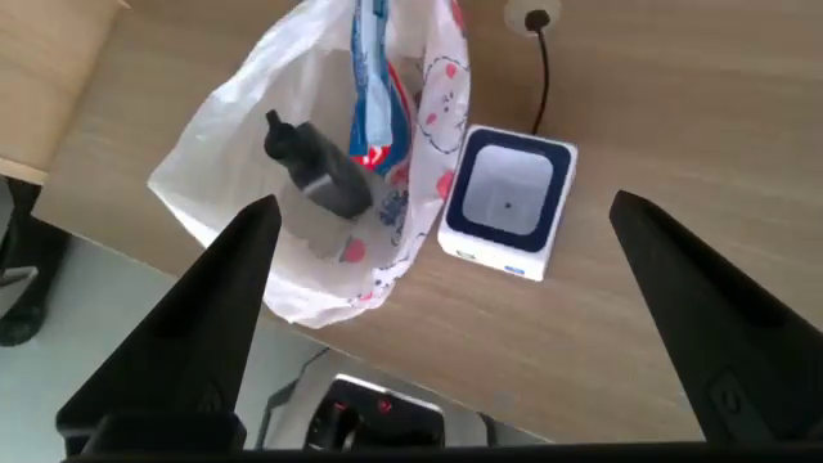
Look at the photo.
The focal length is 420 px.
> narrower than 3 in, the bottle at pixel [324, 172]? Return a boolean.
True
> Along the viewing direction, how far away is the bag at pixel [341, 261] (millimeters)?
428 mm, roughly.
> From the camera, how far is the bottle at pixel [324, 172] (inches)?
Around 13.8 in.
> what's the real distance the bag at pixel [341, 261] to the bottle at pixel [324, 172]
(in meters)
I'd say 0.110 m.
